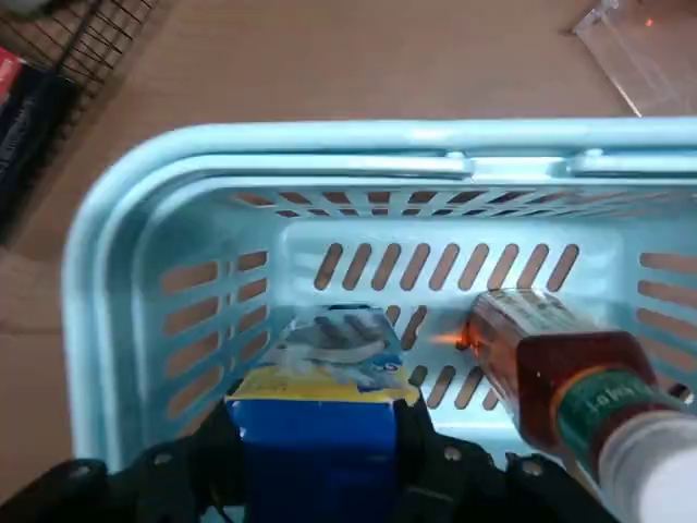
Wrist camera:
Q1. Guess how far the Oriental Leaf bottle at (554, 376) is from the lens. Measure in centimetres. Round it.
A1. 18 cm

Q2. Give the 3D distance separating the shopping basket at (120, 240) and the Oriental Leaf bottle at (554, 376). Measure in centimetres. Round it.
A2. 18 cm

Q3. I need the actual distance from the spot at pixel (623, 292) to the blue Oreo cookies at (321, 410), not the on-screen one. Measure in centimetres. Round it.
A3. 27 cm

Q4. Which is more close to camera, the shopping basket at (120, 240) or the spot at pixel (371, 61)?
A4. the shopping basket at (120, 240)

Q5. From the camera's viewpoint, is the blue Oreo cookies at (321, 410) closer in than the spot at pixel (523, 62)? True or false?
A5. true

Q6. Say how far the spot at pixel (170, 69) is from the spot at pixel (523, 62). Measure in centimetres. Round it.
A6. 26 cm

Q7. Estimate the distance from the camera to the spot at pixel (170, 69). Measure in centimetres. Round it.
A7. 32 cm

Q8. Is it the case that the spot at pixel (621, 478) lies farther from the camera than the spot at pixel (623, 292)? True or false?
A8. false

